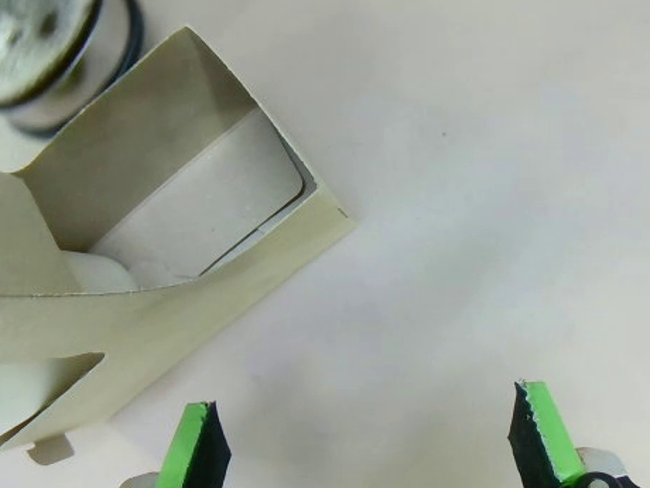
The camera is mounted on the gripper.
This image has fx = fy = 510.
The distance from the camera to point [173, 241] is 0.261 metres.
Point [382, 81] lies at roughly 0.249 metres from the camera.
From the viewpoint of this photo, point [588, 115] is 0.226 metres away.
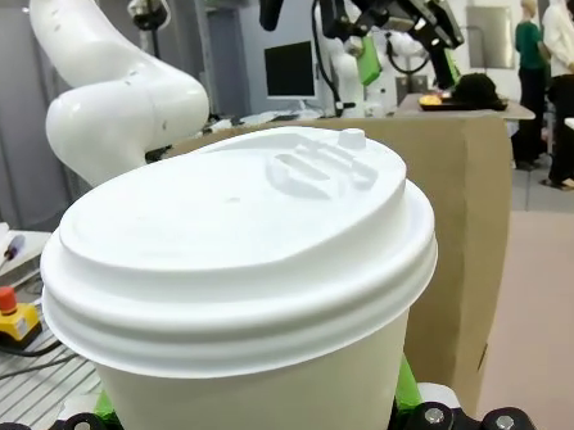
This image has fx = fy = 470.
The distance from the camera to point [448, 197] is 0.150 metres.
Point [546, 197] lies at roughly 3.403 metres from the camera.
From the viewpoint of this photo, point [58, 379] is 0.607 metres away.
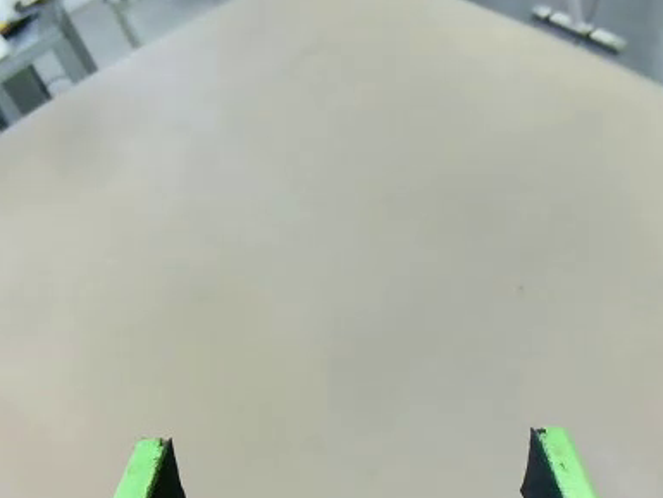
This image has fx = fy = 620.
The distance from the camera to point [581, 168] is 0.393 metres.
Point [398, 297] lies at roughly 0.363 metres from the camera.
From the viewpoint of this photo, point [620, 111] is 0.422 metres away.
